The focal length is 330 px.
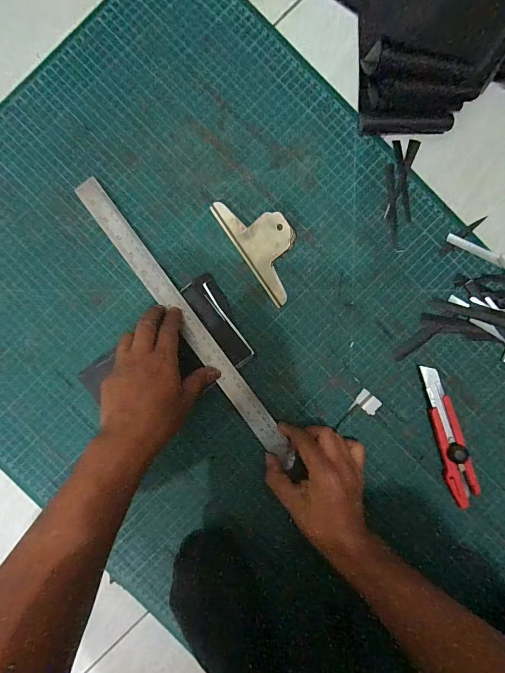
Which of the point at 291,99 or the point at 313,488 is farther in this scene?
the point at 291,99

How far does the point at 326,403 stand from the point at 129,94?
1.439ft

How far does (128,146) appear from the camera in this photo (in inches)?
15.66

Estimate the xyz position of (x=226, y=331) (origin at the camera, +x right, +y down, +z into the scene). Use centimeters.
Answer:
(-3.0, -0.6, 39.9)

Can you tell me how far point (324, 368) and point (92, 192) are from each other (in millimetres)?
347

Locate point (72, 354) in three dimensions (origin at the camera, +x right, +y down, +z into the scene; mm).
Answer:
(-220, 22, 410)

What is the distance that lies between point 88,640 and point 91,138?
61.7cm

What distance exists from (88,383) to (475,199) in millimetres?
522

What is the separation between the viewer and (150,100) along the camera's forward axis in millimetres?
397

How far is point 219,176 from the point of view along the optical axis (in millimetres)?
402

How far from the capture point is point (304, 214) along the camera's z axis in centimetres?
40.2

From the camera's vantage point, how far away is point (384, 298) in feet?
1.329

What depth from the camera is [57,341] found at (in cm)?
40.9

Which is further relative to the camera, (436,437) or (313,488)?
(436,437)

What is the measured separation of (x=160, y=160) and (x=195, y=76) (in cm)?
10.5

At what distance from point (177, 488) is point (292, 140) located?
44.6 cm

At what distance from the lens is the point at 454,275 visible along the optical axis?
40.2cm

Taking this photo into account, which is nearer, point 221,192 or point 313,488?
point 313,488

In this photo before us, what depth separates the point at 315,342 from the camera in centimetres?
41.0

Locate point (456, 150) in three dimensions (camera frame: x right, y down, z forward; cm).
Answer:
(24.6, -22.5, 40.4)

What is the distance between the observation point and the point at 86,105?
39.5 centimetres
